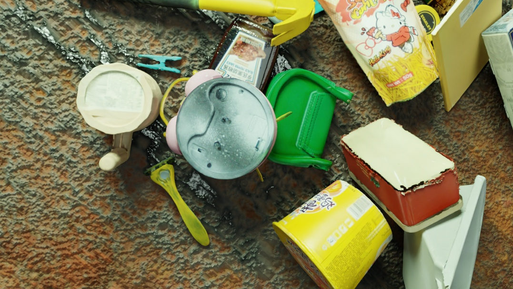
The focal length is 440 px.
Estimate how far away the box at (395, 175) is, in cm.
56.9
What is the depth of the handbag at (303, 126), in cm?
59.5
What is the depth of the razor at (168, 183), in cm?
58.3
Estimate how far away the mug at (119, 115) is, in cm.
52.3
